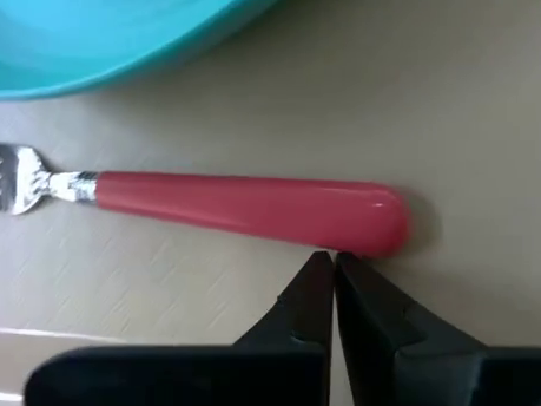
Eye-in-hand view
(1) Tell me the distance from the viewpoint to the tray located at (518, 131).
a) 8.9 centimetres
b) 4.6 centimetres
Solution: a
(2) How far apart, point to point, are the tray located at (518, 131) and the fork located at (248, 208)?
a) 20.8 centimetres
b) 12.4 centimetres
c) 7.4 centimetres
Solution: c
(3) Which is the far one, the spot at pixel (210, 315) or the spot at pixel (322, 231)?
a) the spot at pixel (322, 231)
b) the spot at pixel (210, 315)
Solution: b
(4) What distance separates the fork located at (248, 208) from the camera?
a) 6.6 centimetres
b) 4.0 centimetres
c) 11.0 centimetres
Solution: c
